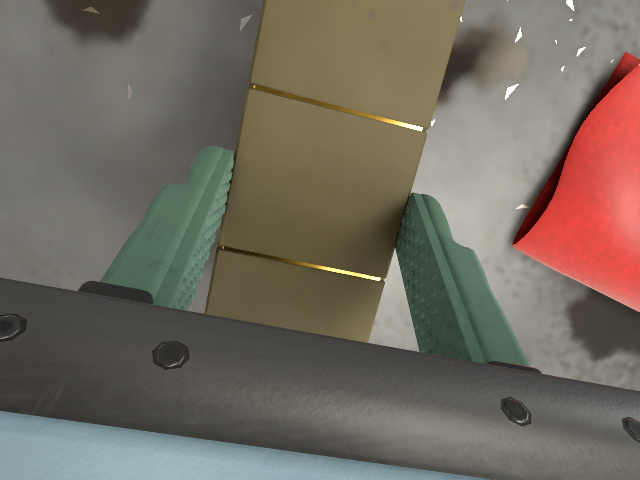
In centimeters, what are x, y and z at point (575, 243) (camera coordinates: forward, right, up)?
(24.2, 14.2, -0.2)

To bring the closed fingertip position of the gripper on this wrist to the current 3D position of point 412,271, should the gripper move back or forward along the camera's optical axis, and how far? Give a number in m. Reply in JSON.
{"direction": "back", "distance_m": 0.020}

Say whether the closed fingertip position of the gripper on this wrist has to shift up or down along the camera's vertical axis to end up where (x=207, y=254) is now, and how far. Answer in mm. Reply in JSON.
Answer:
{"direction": "down", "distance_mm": 19}

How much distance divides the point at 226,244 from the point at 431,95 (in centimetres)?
8.4

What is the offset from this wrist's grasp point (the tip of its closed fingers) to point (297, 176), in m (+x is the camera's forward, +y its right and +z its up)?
(-0.007, -0.007, 0.006)

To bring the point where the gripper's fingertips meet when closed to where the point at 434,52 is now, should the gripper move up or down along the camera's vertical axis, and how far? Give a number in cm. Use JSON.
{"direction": "up", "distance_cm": 4.4}

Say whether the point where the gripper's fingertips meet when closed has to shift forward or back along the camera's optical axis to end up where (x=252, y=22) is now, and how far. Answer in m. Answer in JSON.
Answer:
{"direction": "forward", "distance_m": 0.065}

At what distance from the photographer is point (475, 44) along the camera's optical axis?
228 mm

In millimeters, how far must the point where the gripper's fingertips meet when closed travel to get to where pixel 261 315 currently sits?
47

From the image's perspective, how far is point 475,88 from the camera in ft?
0.77

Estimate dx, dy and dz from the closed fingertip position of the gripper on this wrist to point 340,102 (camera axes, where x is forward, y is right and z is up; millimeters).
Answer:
(-12, 7, 29)

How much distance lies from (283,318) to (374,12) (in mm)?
105

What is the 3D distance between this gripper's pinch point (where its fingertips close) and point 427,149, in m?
0.11

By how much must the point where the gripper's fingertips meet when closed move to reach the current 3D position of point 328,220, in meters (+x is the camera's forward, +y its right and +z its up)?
(-0.003, 0.003, -0.008)

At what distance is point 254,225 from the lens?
0.15 meters

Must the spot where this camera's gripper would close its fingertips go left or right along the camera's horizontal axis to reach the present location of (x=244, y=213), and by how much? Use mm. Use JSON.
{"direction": "left", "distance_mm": 25}

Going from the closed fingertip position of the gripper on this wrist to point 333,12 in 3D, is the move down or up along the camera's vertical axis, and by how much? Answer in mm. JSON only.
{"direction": "up", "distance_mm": 54}

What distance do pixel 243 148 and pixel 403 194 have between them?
0.06 m

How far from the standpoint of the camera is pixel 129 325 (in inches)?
2.37

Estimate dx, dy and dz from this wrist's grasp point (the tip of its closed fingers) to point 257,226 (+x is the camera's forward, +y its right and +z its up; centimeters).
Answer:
(-0.4, -2.1, -1.1)
